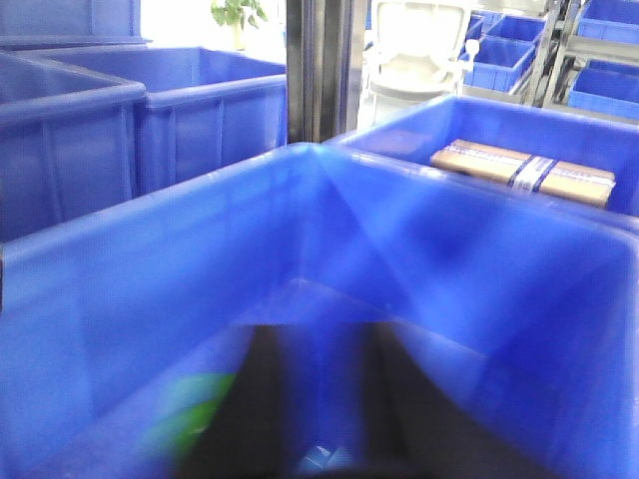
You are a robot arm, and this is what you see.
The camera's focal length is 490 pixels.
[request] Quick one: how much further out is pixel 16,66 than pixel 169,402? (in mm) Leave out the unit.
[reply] 323
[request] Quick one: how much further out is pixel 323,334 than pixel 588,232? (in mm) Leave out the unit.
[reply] 62
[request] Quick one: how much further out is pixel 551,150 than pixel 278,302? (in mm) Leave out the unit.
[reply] 272
